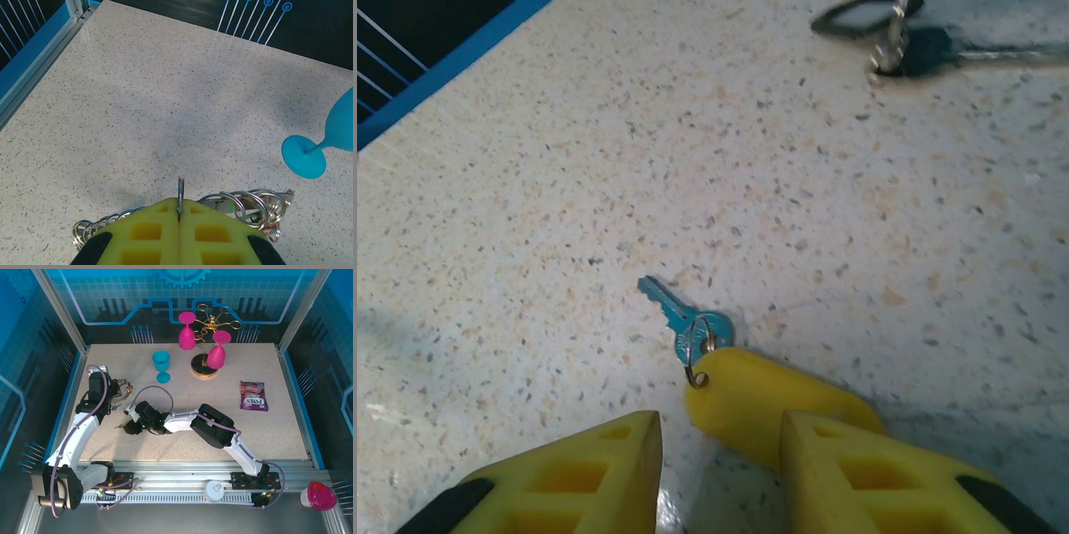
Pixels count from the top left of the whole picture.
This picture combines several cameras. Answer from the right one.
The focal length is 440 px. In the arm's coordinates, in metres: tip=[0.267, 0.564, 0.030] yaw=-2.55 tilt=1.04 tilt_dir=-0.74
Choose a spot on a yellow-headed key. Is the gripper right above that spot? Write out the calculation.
Yellow-headed key: at (763, 404)
Where the gripper would land: (737, 440)
Gap right in the image ≈ 0.007 m
Gap up in the image ≈ 0.007 m
Image right, in the arm's axes = (cos(yaw), sin(yaw)) = (cos(-2.55), sin(-2.55)) = (-0.830, -0.558)
Image up, in the arm's axes = (-sin(yaw), cos(yaw)) = (0.558, -0.830)
Move = gap right × image right + gap up × image up = 0.007 × (-0.830, -0.558) + 0.007 × (0.558, -0.830) = (-0.002, -0.010) m
Target = tip + move = (0.267, 0.564) + (-0.002, -0.010) = (0.265, 0.554) m
Distance to move = √((-0.002)² + (-0.010)²) = 0.010 m
Lined up (within 0.02 m)? 0.010 < 0.02, so yes
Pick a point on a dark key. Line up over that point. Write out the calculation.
Dark key: at (930, 50)
Where the gripper would land: (737, 440)
Gap right in the image ≈ 0.067 m
Gap up in the image ≈ 0.107 m
Image right, in the arm's axes = (cos(yaw), sin(yaw)) = (cos(-2.55), sin(-2.55)) = (-0.830, -0.558)
Image up, in the arm's axes = (-sin(yaw), cos(yaw)) = (0.558, -0.830)
Move = gap right × image right + gap up × image up = 0.067 × (-0.830, -0.558) + 0.107 × (0.558, -0.830) = (0.004, -0.126) m
Target = tip + move = (0.267, 0.564) + (0.004, -0.126) = (0.271, 0.438) m
Distance to move = √(0.004² + (-0.126)²) = 0.126 m
Lined up before the move (within 0.02 m)? 0.126 ≥ 0.02, so no
